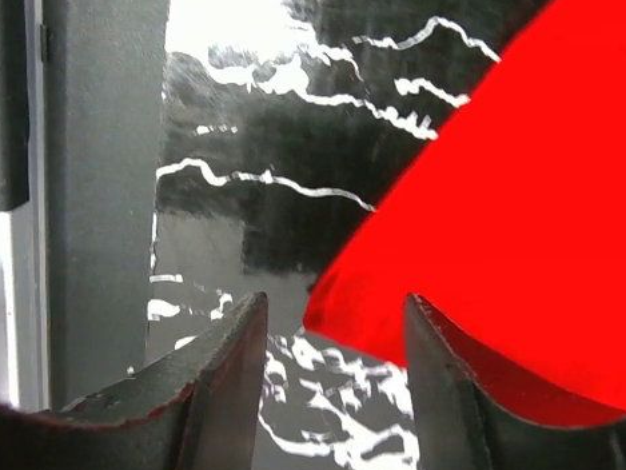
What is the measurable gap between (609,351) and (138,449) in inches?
6.49

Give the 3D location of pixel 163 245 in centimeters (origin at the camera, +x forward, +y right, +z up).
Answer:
(16.6, -4.7, -0.3)

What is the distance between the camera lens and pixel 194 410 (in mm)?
78

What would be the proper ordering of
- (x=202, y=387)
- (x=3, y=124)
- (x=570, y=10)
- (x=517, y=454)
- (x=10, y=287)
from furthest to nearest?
(x=10, y=287)
(x=3, y=124)
(x=570, y=10)
(x=202, y=387)
(x=517, y=454)

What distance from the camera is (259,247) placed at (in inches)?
6.48

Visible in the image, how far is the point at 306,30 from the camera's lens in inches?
5.50

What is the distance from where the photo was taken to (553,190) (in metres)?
0.151

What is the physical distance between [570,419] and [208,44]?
0.125 metres

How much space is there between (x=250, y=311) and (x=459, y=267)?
69 millimetres

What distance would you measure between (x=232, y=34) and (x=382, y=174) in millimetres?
57

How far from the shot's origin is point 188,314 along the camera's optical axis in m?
0.175

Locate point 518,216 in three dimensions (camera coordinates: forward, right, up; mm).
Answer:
(155, 62, 5)

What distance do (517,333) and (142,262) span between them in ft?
0.427

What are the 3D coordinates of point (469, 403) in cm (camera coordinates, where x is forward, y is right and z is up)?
(7.6, 2.3, -2.5)

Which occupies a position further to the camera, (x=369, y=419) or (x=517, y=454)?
(x=369, y=419)

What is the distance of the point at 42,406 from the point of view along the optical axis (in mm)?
209

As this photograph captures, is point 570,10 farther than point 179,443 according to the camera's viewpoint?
Yes

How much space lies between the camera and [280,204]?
0.521ft

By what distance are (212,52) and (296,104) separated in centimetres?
2.6

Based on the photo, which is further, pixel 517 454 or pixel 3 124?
pixel 3 124

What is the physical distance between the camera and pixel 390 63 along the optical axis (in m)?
0.142

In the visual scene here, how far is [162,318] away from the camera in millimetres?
176

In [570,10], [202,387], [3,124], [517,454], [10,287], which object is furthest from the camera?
[10,287]
